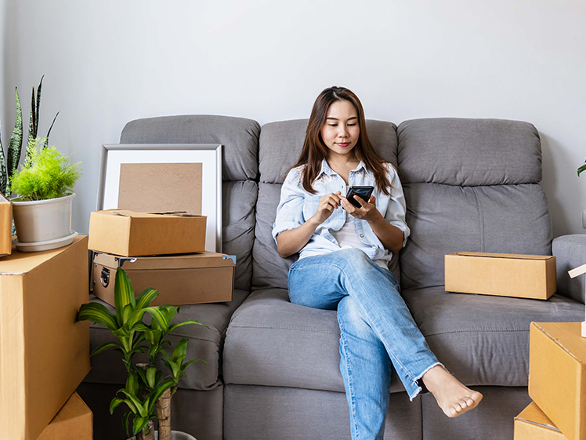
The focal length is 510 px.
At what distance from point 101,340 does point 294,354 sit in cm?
54

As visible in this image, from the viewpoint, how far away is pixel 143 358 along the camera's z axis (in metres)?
1.52

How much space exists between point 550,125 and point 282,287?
1.39 meters

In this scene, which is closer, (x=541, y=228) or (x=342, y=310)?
(x=342, y=310)

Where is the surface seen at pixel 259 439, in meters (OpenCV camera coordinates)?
(-0.09, 0.61, 1.42)

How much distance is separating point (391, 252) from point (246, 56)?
1101 mm

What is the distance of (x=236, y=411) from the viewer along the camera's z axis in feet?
4.69

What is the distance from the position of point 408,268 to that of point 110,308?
3.49ft

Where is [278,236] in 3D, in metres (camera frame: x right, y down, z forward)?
(-0.05, 0.06, 1.90)

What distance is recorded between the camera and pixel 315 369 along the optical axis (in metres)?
1.37

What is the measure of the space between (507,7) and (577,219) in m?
0.99

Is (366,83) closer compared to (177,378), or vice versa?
(177,378)

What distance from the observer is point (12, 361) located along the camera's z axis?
1.00m

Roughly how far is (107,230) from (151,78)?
99 cm

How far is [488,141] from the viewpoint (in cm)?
202

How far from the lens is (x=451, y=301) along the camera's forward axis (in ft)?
5.16

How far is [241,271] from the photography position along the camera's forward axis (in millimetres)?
2013

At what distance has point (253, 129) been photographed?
2163 millimetres

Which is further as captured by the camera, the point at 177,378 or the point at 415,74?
the point at 415,74

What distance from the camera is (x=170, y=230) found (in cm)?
163

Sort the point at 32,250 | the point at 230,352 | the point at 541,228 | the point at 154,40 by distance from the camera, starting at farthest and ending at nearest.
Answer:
the point at 154,40, the point at 541,228, the point at 230,352, the point at 32,250

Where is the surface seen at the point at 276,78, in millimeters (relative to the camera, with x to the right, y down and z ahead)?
(-73, -628, 2292)

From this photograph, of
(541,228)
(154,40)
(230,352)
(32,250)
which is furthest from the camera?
(154,40)
